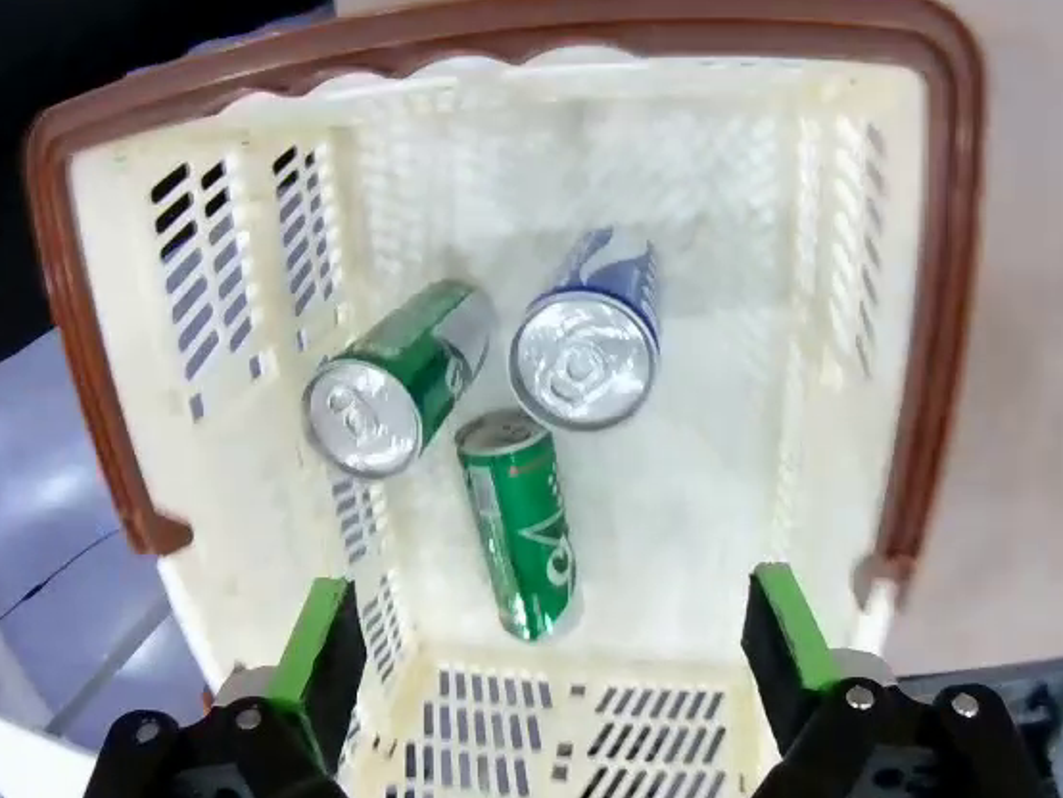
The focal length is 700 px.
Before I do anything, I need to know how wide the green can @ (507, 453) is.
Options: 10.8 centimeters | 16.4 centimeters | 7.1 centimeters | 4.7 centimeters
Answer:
4.7 centimeters
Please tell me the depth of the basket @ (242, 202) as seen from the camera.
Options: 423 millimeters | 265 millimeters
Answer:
265 millimeters
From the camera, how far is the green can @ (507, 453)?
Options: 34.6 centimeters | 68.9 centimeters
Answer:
34.6 centimeters
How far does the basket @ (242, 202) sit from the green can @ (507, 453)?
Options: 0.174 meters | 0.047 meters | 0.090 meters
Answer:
0.174 meters
